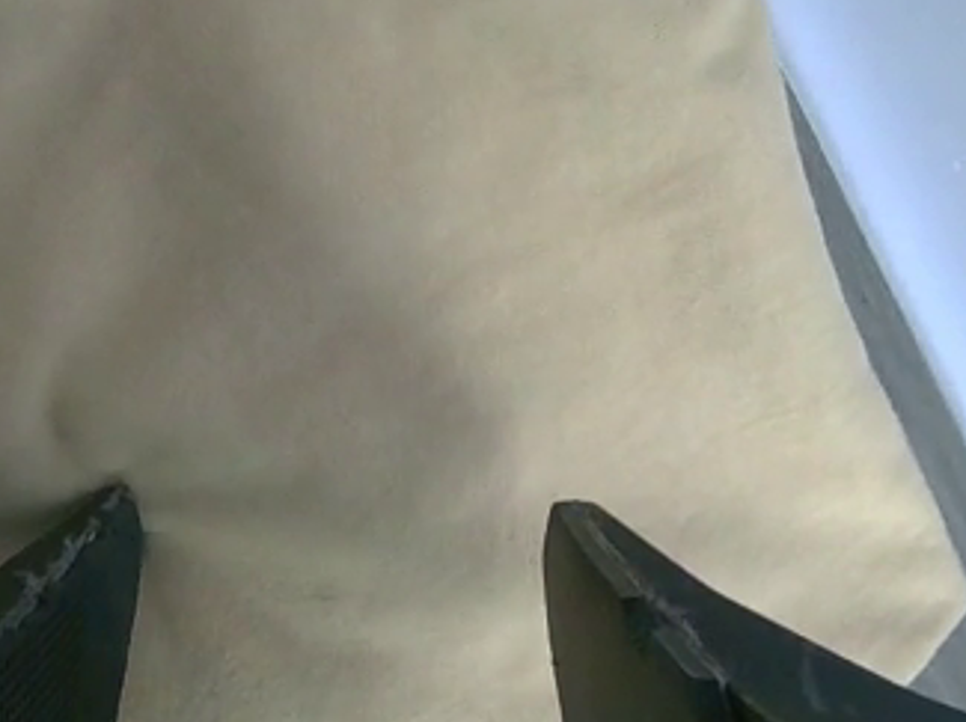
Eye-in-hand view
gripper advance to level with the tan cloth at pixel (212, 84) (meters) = 0.049
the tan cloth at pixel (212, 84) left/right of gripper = left
